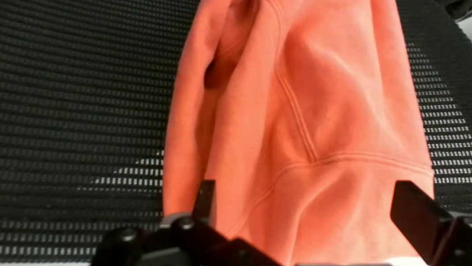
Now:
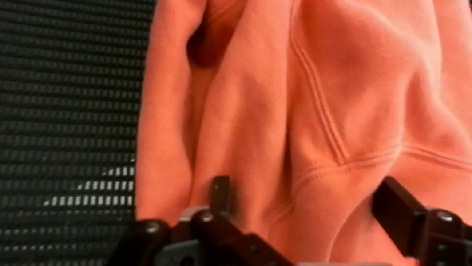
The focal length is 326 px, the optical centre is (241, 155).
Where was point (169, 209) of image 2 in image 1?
[186, 192]
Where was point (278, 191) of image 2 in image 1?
[261, 178]
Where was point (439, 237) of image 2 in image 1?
on the gripper
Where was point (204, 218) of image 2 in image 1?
on the gripper
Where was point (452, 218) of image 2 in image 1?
on the gripper
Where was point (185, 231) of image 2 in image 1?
on the gripper
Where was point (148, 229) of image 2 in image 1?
on the gripper
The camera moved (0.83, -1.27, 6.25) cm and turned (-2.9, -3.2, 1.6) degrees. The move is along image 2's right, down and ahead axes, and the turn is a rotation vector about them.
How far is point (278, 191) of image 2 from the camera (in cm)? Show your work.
Match in image 1: (261, 178)
Lens distortion: small
Corrected for the turn = (261, 178) rotated by (2.9, 3.2, -1.6) degrees = (280, 161)
Parallax in y = 161 - 191 = -30 px
Pixels from centre = 161 - 155 = 6 px
Depth = (focal length × move down - pixels from centre × move ahead) / parallax = (326 × (-1.27) - 6 × 6.25) / (-30) = (-414.02 - 37.5) / (-30) = -451.52 / (-30) = 15.1 cm
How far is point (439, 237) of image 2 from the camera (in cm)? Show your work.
Match in image 1: it moves with the camera, so can't triangulate
Estimated depth ≈ 10.0 cm
